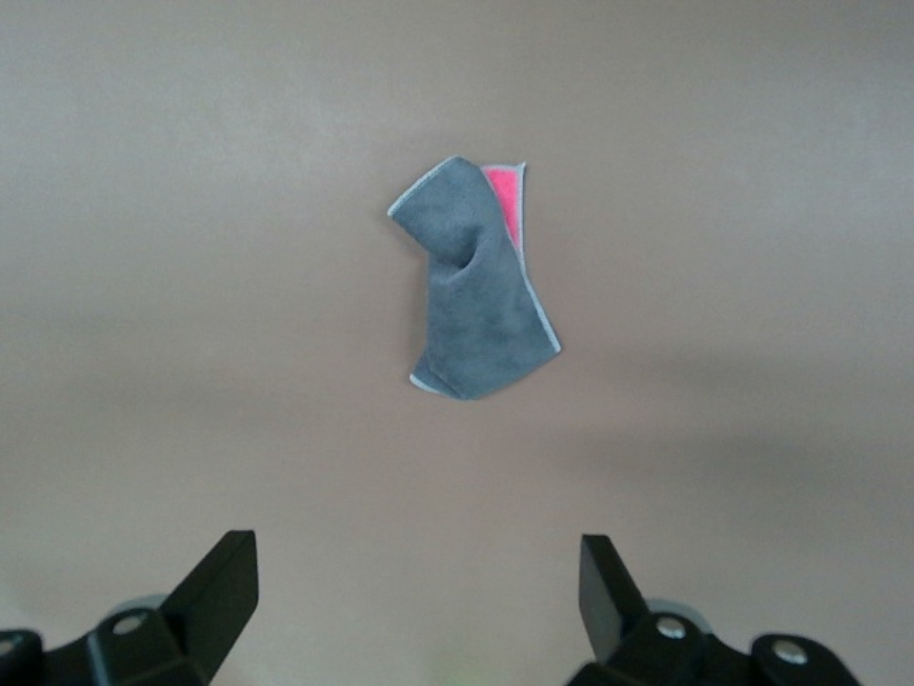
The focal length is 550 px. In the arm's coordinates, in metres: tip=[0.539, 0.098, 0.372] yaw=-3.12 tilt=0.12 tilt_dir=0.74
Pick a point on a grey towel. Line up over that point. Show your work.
Grey towel: at (490, 335)
Going straight down, the gripper lands at: (479, 335)
Error right in the image ≈ 0.011 m
Error up in the image ≈ 0.000 m
Image right, in the arm's axes = (cos(yaw), sin(yaw)) = (cos(-3.12), sin(-3.12)) = (-1.000, -0.022)
Image up, in the arm's axes = (-sin(yaw), cos(yaw)) = (0.022, -1.000)
Move = error right × image right + error up × image up = 0.011 × (-1.000, -0.022) + 0.000 × (0.022, -1.000) = (-0.011, 0.000) m
New position = tip + move = (0.539, 0.098) + (-0.011, 0.000) = (0.528, 0.098) m
Length of the move = √((-0.011)² + 0.000²) = 0.011 m
Lined up before the move (within 0.02 m)? 0.011 < 0.02, so yes
